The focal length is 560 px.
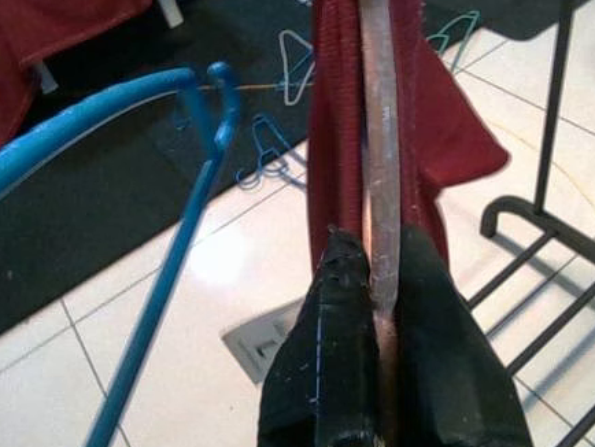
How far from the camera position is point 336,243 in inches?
3.31

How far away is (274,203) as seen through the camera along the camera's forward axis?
1.079m

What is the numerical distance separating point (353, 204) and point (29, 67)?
1.444 metres

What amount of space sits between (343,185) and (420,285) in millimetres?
29

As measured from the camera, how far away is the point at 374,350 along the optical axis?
6.8cm

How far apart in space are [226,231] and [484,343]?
999mm

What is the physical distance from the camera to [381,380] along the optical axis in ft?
0.231

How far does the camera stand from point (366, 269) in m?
0.079

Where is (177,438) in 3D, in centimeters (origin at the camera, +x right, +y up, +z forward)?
(-17.7, -31.7, 84.5)

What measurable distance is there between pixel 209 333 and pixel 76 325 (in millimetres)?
258

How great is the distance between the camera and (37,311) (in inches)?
41.38

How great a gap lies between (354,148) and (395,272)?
0.084ft

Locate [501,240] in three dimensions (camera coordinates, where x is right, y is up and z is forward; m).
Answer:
(0.342, -0.028, 0.928)

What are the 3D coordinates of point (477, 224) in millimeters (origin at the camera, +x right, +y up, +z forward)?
(314, -1, 962)

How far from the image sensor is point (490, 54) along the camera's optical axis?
4.116 feet

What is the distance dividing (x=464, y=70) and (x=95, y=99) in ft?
3.915

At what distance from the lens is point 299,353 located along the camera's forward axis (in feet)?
0.227

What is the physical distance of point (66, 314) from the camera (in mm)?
1030
